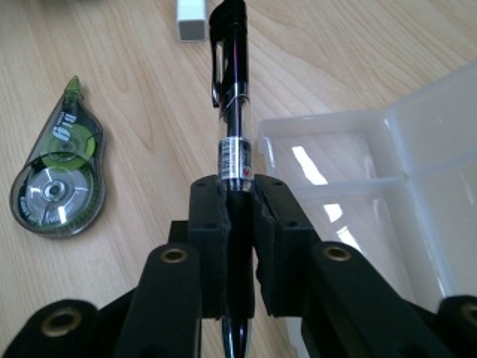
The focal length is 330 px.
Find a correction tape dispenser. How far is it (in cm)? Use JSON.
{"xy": [58, 175], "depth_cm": 17.7}
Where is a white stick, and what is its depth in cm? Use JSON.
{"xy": [193, 18], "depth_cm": 21.0}
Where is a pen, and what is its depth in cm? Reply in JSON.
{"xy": [231, 112], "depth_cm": 11.1}
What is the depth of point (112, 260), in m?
0.174
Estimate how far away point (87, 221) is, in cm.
17.3
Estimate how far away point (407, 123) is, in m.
0.202
